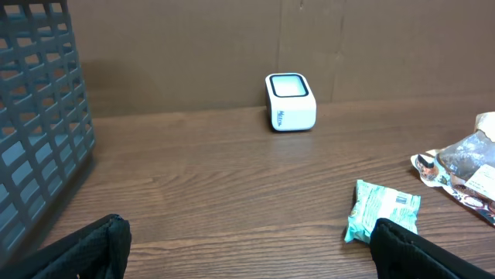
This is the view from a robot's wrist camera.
| gripper advance to level with the teal packet (inches) | 6.5 |
| forward TCP travel left to the white barcode scanner (inches) | 15.7 |
| left or right from the fingertips to the white barcode scanner | right |
